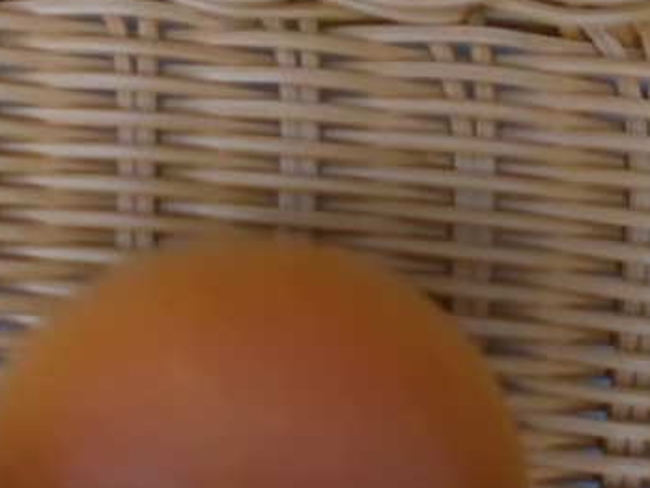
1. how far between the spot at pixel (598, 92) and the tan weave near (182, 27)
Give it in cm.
6.1 cm
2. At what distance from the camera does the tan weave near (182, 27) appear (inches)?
6.3 in
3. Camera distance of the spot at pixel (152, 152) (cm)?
16.1 cm
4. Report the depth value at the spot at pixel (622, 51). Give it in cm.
16.7 cm
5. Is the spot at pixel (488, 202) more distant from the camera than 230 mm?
no
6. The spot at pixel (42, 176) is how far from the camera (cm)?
16.0 cm
